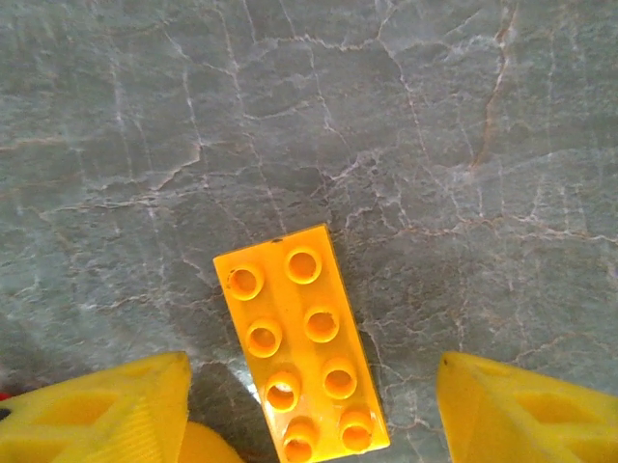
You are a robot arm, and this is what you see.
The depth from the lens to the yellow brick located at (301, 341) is 10 cm.
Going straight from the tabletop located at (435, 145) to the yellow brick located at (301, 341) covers 6 cm.
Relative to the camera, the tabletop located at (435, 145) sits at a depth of 10 cm.
